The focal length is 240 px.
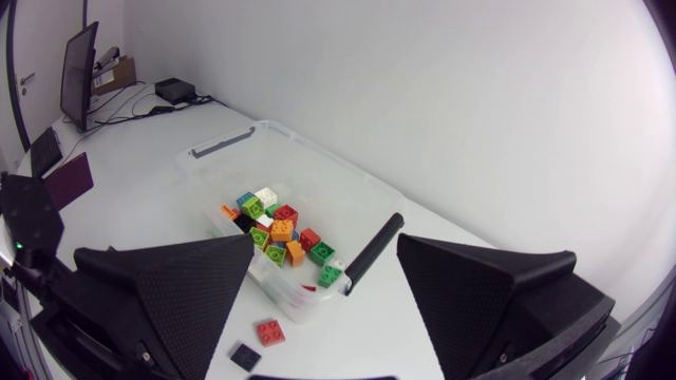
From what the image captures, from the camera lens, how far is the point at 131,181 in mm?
454

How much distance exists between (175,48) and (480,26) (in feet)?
4.166

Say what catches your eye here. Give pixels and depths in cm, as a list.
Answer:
- red brick (270,333): 27.2 cm
- black bar (370,254): 21.4 cm

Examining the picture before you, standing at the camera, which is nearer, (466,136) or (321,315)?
(321,315)

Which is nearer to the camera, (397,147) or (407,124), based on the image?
(407,124)

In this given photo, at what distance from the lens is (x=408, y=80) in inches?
18.20

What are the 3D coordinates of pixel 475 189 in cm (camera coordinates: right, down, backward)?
(33.9, 2.7, -47.9)

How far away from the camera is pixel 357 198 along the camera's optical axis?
1.107 ft

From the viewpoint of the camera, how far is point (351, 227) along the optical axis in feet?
1.188

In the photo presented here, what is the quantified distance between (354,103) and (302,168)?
0.264 metres

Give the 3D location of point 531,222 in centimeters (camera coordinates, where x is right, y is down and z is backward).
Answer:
(48.6, 10.6, -41.5)

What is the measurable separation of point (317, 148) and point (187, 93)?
810mm

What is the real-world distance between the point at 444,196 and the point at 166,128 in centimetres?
86.4

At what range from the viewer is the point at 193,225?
40.7cm

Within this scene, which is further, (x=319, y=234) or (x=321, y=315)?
(x=319, y=234)

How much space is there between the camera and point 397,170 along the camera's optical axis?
580 mm

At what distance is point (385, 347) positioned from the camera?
0.949ft

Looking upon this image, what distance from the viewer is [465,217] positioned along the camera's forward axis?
524 mm
